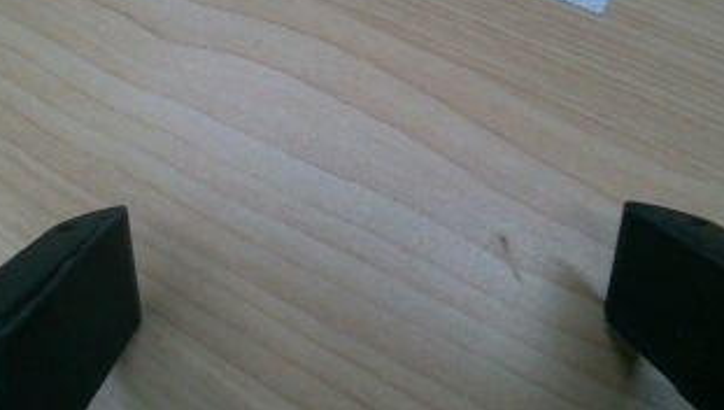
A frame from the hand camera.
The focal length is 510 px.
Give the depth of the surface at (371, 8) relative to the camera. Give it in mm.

135 mm.

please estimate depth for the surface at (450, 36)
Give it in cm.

13.3 cm.

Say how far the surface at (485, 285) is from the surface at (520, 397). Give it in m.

0.021 m.

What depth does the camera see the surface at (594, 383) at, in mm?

98 mm.

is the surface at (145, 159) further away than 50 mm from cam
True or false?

True.

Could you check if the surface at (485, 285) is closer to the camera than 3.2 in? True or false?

False.

